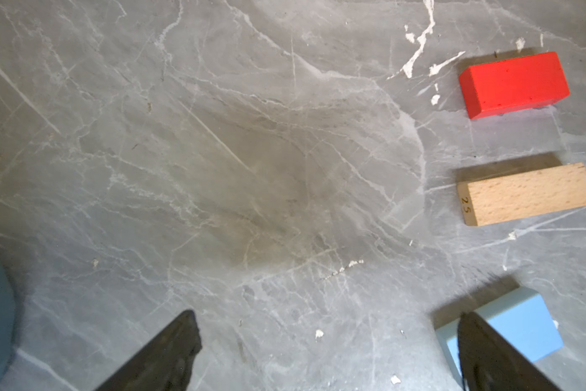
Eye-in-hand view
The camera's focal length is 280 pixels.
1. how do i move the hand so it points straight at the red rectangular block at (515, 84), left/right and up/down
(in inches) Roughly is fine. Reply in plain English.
Shift 5 inches to the right and 2 inches up.
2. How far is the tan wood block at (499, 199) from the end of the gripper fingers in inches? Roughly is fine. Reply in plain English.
5 inches away.
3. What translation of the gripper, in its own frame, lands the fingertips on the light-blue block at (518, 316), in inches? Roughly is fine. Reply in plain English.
The hand-frame displacement from the fingertips to the light-blue block at (518, 316) is 4 inches to the right, 2 inches down and 2 inches forward.
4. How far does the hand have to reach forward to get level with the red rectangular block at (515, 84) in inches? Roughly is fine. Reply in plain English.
About 5 inches.
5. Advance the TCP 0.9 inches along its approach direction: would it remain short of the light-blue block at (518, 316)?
yes
